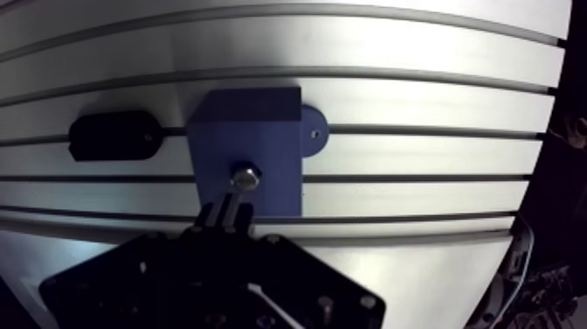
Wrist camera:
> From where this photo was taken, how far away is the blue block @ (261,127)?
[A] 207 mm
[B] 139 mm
[A] 207 mm
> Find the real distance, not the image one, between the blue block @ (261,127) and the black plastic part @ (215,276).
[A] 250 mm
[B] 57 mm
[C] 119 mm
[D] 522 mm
[C] 119 mm
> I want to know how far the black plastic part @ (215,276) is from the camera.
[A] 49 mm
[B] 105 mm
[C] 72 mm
[B] 105 mm
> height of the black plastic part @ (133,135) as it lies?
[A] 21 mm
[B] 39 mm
[A] 21 mm
